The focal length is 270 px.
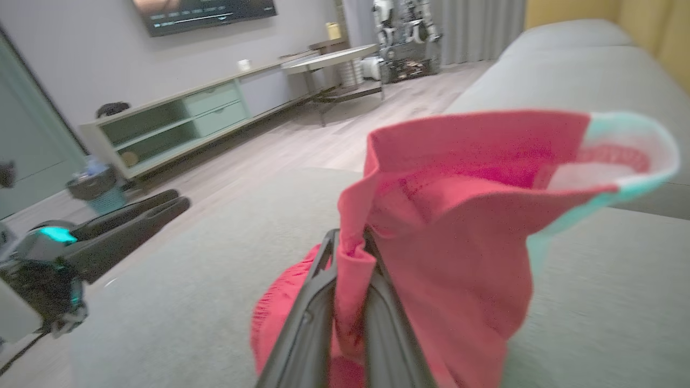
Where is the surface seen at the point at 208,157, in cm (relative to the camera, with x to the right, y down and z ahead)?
(-110.9, -47.7, 215.0)

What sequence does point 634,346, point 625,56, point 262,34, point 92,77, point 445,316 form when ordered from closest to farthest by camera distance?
point 445,316, point 634,346, point 625,56, point 92,77, point 262,34

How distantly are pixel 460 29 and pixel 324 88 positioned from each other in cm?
172.2

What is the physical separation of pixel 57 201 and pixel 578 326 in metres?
3.032

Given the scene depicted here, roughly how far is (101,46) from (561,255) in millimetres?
2529

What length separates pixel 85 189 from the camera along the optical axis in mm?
1502

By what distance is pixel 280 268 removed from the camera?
31.3 cm

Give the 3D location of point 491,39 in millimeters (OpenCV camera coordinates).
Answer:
(1644, -1985, 2911)

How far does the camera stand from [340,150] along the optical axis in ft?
5.414

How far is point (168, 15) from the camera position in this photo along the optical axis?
5.981ft

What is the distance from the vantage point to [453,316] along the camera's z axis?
5.15 inches

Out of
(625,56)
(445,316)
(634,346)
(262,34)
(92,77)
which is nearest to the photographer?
(445,316)

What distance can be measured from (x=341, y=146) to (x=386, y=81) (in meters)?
1.854

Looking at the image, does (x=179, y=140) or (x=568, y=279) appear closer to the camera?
(x=568, y=279)

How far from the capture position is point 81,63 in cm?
157.5

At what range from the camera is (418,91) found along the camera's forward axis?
8.050ft

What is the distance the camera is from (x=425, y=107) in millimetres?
2002

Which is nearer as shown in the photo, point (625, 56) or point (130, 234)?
point (130, 234)

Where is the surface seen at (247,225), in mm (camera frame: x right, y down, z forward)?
(-155, 16, 422)

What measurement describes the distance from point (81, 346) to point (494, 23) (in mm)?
3908

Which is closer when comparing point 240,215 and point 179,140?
point 240,215

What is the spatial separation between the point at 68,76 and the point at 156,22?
66.5 centimetres

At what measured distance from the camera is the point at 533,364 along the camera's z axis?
17.3cm
